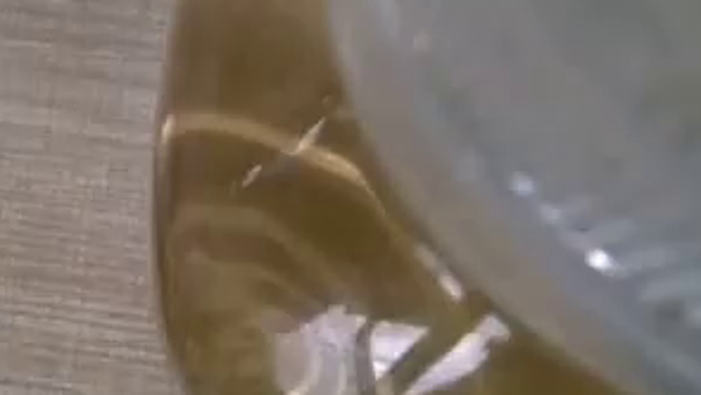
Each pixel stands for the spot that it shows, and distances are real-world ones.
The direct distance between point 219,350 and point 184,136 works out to 5.3 centimeters.
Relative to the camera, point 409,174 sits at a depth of 19.7 centimeters.
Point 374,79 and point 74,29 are 7.8 centimeters apart.
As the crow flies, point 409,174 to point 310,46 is 4.1 centimeters.
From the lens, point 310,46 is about 20.0 centimeters away.
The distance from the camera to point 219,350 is 18.4 centimeters.
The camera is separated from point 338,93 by 19.9 centimeters.
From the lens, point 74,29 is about 19.2 centimeters away.
